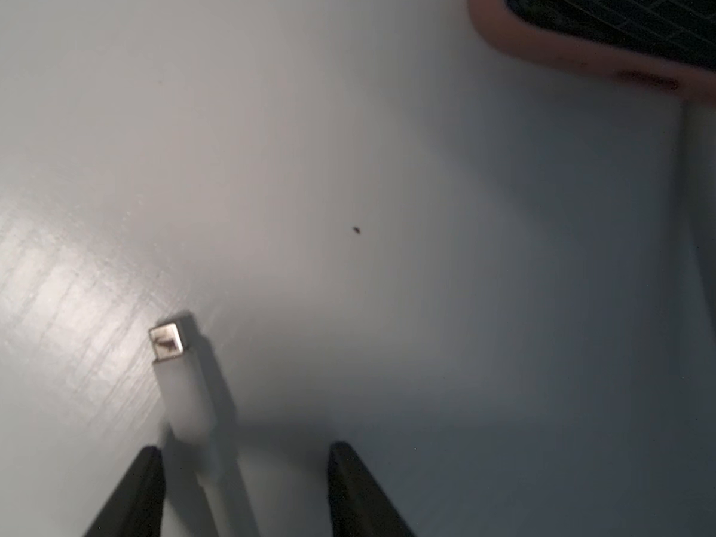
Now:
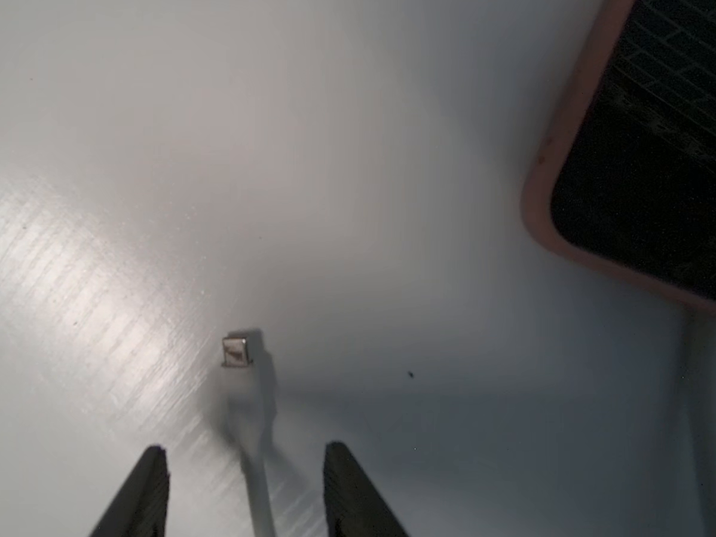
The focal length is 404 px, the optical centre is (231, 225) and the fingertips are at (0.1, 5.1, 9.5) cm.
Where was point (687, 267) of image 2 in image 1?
[680, 33]
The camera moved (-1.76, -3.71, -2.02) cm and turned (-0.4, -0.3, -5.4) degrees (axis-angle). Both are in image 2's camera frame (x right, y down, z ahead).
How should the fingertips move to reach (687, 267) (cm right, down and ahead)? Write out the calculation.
Match in image 1: (680, 33)
Lens distortion: small
With the camera's turn undone = (680, 33) rotated by (0.4, 0.3, 5.4) degrees = (703, 72)
Shift in y = 72 - 267 = -195 px
Pixels from centre = 72 - 225 = -153 px
Depth = (focal length * move down - pixels from centre * move ahead) / shift = (404 * (-3.71) - (-153) * (-2.02)) / (-195) = (-1498.84 - 309.06) / (-195) = -1807.9 / (-195) = 9.3 cm
Right of the camera = (x - centre x) * depth / focal length = (687 - 231) * 9.3 / 404 = 10.5 cm
Down from the camera = (y - centre y) * depth / focal length = (267 - 225) * 9.3 / 404 = 1.0 cm
From the fingertips = (right, down, depth) - fingertips = (10.5, 1.0, 9.3) - (0.1, 5.1, 9.5) = (10.4, -4.1, -0.2) cm
If I closed now, would that point be between the fingertips? no
